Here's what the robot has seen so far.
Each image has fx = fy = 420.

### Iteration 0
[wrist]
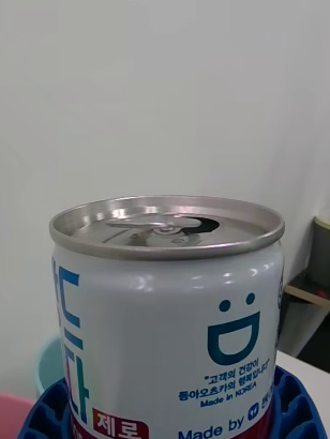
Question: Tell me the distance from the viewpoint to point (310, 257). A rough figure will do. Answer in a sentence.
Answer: Its depth is about 1635 millimetres.


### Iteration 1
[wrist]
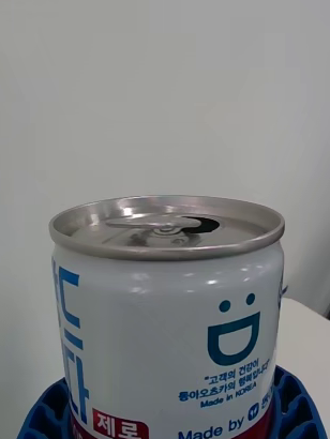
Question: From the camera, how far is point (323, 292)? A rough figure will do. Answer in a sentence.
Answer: I'd estimate 1040 millimetres.

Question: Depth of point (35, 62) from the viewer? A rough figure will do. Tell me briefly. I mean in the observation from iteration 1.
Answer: Estimated at 192 millimetres.

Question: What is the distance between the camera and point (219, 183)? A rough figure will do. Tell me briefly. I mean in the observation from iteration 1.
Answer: 373 millimetres from the camera.

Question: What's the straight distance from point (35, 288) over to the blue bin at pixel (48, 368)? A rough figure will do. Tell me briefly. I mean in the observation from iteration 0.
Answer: 128 millimetres or so.

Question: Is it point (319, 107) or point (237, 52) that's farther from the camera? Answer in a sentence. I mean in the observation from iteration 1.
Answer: Point (319, 107) lies farther out.

